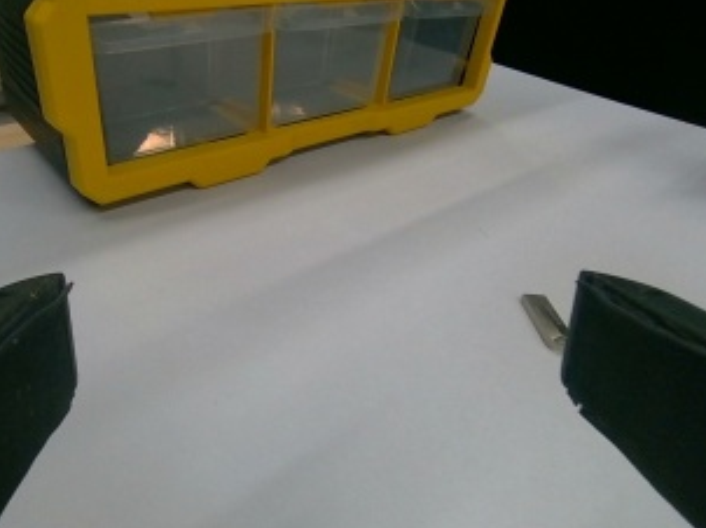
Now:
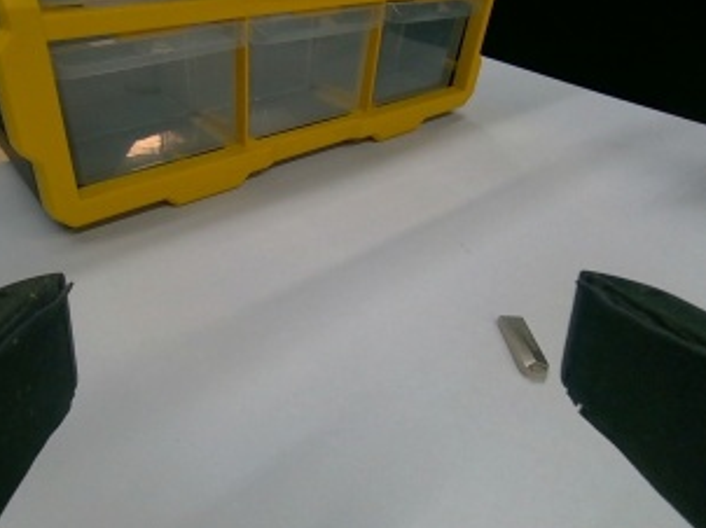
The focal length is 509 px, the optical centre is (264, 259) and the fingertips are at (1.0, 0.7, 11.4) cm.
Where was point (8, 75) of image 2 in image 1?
[48, 46]
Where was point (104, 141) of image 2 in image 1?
[132, 121]
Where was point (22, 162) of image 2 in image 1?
[51, 139]
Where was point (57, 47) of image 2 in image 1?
[96, 22]
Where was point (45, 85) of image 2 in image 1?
[83, 58]
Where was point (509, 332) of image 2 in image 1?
[533, 309]
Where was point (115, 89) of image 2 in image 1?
[146, 70]
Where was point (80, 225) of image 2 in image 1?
[107, 203]
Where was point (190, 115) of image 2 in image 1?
[210, 104]
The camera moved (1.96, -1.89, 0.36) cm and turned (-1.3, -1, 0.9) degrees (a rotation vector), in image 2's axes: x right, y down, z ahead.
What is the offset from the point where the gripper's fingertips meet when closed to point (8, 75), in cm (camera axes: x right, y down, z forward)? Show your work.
Same point in image 1: (48, 46)
Lens distortion: small
Without the rotation = (48, 46) rotated by (1.3, 1, -0.9) degrees = (53, 37)
Shift in x = 53 - 8 = 45 px
Pixels from centre = 53 - 264 = -211 px
Depth = (focal length * move right - pixels from centre * move ahead) / shift = (509 * 1.96 - (-211) * 0.36) / 45 = (997.64 - (-75.96)) / 45 = 1073.6 / 45 = 23.9 cm
Right of the camera ~ -12.2 cm
Down from the camera ~ -8.7 cm
Offset = (right, down, depth) - fingertips = (-12.2, -8.7, 23.9) - (1.0, 0.7, 11.4) = (-13.2, -9.4, 12.5) cm
Between the fingers? no
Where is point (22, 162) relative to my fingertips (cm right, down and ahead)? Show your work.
Same point in image 1: (51, 139)
Lens distortion: small
Without the rotation = (51, 139) rotated by (1.3, 1, -0.9) degrees = (58, 131)
Shift in x = 58 - 22 = 36 px
Pixels from centre = 58 - 264 = -206 px
Depth = (focal length * move right - pixels from centre * move ahead) / shift = (509 * 1.96 - (-206) * 0.36) / 36 = (997.64 - (-74.16)) / 36 = 1071.8 / 36 = 29.8 cm
Right of the camera = (x - centre x) * depth / focal length = (22 - 264) * 29.8 / 509 = -14.2 cm
Down from the camera = (y - centre y) * depth / focal length = (162 - 259) * 29.8 / 509 = -5.7 cm
Offset = (right, down, depth) - fingertips = (-14.2, -5.7, 29.8) - (1.0, 0.7, 11.4) = (-15.2, -6.4, 18.4) cm
Between the fingers? no
